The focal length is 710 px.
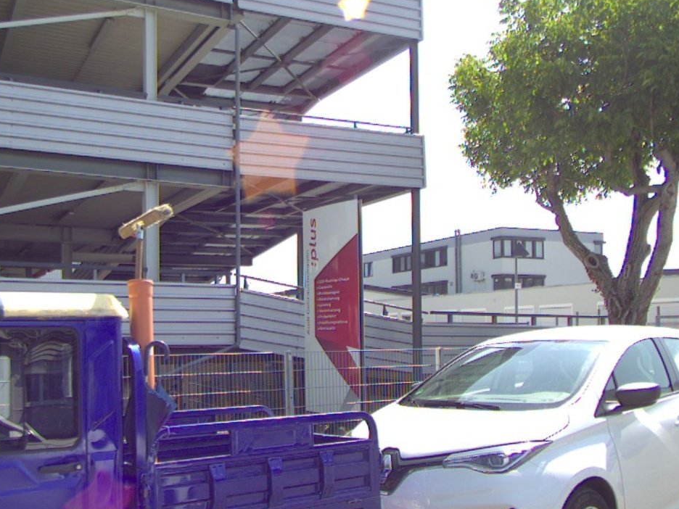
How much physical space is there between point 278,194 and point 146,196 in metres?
4.29

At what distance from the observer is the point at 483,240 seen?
72.5m

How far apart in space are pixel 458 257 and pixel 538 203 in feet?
185

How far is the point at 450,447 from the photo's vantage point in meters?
4.28

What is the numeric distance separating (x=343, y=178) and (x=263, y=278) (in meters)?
2.59

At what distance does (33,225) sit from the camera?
1874 centimetres

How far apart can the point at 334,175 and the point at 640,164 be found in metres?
8.88

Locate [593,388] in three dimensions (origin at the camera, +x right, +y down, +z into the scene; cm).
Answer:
(156, 82, 480)

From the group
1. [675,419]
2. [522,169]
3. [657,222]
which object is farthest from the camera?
[522,169]

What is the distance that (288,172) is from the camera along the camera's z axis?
45.6 feet

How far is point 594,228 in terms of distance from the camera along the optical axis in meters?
77.4

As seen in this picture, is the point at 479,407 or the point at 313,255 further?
the point at 313,255

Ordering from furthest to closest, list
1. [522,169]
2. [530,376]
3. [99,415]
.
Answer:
[522,169] → [530,376] → [99,415]

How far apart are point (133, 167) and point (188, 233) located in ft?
25.0

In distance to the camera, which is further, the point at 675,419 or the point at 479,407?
the point at 675,419

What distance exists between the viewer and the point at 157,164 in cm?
1251

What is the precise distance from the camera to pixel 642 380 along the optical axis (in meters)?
5.70

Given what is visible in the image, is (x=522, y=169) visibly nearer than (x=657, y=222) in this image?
No

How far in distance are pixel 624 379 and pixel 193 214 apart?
13.8 metres

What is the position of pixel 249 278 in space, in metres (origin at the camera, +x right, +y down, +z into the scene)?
(-1.70, 0.42, 13.40)

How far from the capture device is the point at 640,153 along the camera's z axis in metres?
17.2

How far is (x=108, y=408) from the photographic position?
2989 millimetres

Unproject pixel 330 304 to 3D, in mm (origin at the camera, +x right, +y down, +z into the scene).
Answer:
(-134, 616, 9186)
